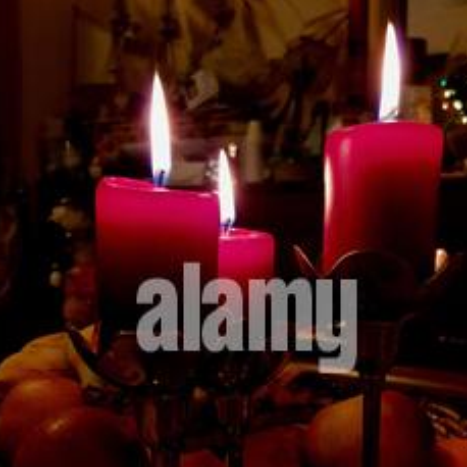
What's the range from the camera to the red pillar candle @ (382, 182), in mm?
Approximately 548 millimeters.

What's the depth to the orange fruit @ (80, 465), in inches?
About 24.3 inches.

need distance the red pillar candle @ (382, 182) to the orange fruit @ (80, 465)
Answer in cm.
roughly 21.4 centimeters

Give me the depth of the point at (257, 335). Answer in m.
About 0.546 meters.

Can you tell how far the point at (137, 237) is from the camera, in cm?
It's roughly 51.9 centimeters from the lens.

